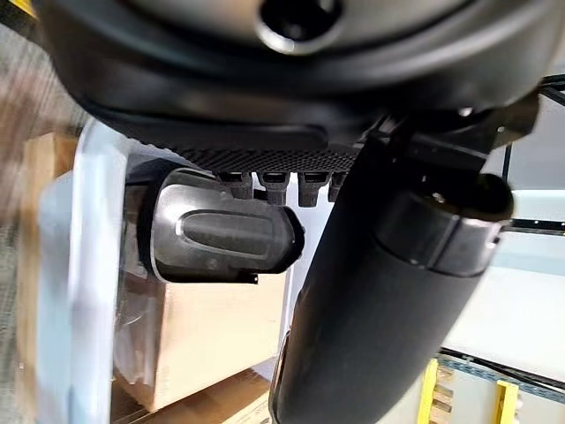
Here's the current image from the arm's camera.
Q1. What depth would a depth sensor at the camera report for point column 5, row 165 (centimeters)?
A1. Approximately 44.4 centimeters.

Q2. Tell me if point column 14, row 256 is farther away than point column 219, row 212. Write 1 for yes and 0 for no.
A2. 1

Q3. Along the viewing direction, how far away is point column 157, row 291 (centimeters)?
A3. Approximately 31.5 centimeters.

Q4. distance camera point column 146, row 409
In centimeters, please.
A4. Approximately 32.8 centimeters.

